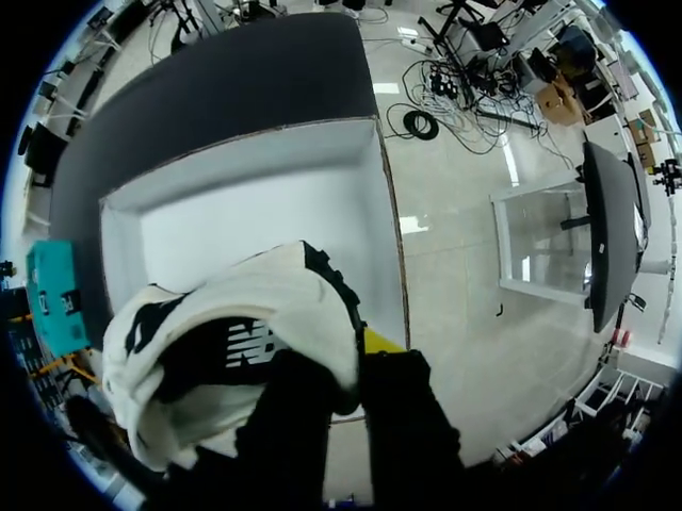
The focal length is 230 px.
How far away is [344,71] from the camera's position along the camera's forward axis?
0.903ft

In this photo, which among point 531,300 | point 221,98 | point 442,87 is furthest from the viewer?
point 531,300

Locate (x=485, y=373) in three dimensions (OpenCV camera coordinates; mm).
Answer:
(961, 847, 1157)

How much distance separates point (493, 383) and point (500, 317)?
22.11 inches

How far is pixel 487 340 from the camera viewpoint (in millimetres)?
1147

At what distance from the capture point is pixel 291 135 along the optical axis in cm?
18.3

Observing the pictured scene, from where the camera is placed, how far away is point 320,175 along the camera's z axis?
0.28 m

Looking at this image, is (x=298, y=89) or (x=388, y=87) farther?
(x=388, y=87)

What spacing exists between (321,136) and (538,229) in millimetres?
1669

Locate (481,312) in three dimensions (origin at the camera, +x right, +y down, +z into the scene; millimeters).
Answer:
(810, 372, 1136)

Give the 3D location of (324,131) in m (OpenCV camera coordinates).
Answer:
(-0.020, -0.110, 0.185)

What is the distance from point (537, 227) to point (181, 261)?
1.81m

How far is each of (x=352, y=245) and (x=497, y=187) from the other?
1.30 meters

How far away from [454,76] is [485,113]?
326 millimetres

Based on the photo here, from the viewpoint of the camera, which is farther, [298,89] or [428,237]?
[428,237]

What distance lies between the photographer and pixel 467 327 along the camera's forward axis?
44.54 inches

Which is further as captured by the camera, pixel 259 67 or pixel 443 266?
pixel 443 266

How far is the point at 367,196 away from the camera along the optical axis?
27.3 cm

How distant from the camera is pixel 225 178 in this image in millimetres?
258

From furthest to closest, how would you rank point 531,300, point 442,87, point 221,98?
point 531,300
point 442,87
point 221,98

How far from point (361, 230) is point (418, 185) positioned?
36.82 inches

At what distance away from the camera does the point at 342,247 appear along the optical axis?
27.9 cm

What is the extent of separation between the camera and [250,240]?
274mm
